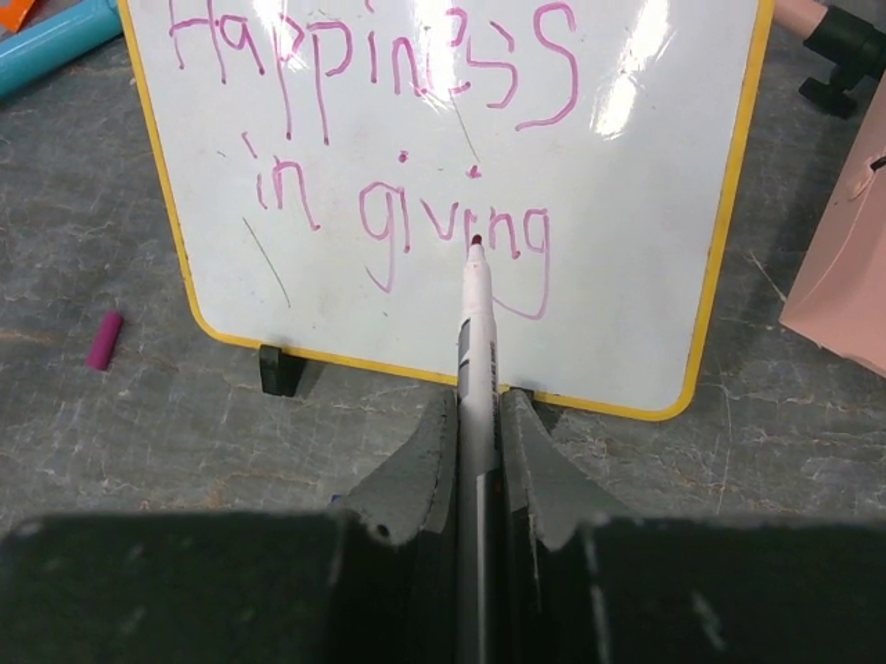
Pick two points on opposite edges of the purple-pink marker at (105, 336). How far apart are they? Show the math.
Real span ≈ 4.1 cm
Edge pixels: (95, 368), (114, 311)
Apparent span = √((114 - 95)² + (368 - 311)²) = 60 px
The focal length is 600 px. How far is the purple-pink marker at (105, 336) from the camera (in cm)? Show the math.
Depth = focal length · real span / apparent span = 600 · 4.1 / 60 = 41.0 cm
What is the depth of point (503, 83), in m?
0.255
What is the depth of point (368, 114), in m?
0.279
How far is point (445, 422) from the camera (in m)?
0.117
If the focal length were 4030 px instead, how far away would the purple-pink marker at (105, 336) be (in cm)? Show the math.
Depth = focal length · real span / apparent span = 4030 · 4.1 / 60 = 275.4 cm
